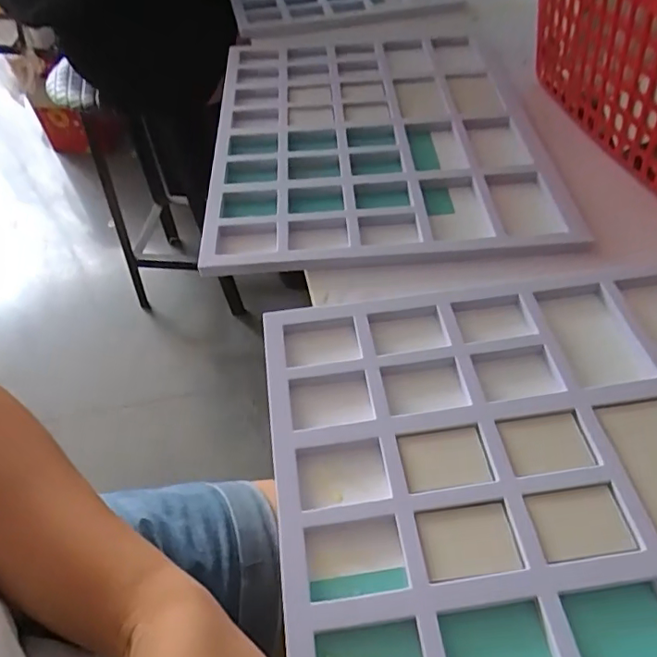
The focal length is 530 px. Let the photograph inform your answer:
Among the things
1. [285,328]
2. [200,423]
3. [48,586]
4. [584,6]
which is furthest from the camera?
[200,423]

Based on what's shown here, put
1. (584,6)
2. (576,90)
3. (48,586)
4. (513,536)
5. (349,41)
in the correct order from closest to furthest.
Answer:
(48,586), (513,536), (584,6), (576,90), (349,41)

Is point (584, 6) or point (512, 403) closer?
point (512, 403)

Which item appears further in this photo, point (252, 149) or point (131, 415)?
point (131, 415)

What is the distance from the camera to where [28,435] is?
28.2cm

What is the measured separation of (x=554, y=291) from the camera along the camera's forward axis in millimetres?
419

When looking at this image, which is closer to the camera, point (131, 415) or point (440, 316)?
point (440, 316)

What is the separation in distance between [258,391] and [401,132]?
2.761 ft

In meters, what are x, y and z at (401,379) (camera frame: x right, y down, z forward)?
(0.051, 0.036, 0.373)

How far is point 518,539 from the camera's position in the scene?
295 mm

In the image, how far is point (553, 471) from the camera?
31.9 centimetres

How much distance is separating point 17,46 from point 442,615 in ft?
7.239

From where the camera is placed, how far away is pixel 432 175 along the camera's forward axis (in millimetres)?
534

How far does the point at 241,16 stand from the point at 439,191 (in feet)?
1.873

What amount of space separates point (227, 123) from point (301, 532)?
0.493 m

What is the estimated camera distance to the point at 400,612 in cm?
27.6

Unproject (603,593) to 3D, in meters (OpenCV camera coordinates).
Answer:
(0.145, 0.139, 0.277)

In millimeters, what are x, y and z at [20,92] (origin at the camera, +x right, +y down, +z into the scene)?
(-1141, -877, 1952)

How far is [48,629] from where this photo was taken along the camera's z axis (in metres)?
0.264

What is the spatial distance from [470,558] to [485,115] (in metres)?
0.506

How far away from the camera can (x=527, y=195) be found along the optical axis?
1.794 ft

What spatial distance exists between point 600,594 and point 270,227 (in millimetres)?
377

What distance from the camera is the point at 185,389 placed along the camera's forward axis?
133.2cm
